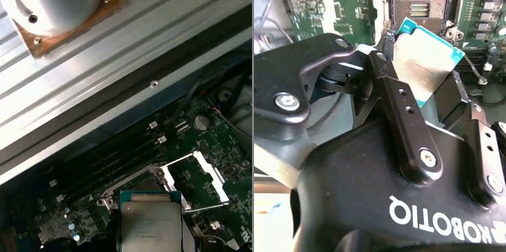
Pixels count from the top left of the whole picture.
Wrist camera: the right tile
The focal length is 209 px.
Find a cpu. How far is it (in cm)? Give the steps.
Pixel: (428, 52)
Edges: (395, 42), (443, 81)
Apparent size = sqrt((443 - 395)**2 + (81 - 42)**2) = 62 px
Actual size ~ 4.9 cm
Depth = focal length * actual size / apparent size = 209 * 4.9 / 62 = 16.5 cm
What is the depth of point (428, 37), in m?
0.148
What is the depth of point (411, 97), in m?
0.096
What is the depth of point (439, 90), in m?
0.170
